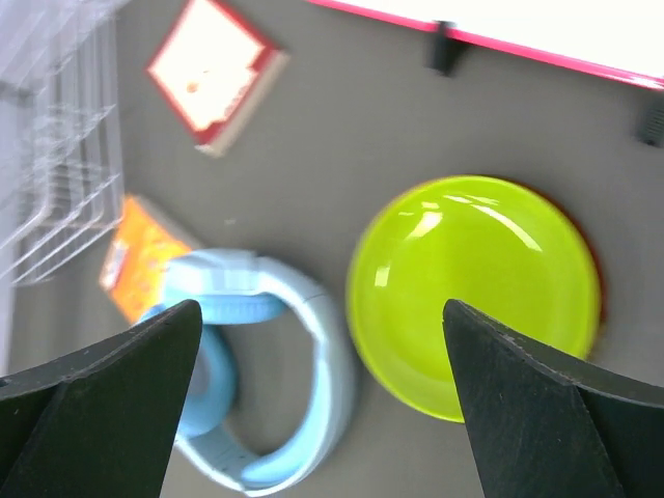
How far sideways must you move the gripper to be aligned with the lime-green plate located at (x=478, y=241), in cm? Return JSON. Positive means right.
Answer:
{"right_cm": 10.0}
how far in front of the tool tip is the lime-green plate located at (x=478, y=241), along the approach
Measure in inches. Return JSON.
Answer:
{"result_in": 3.7}
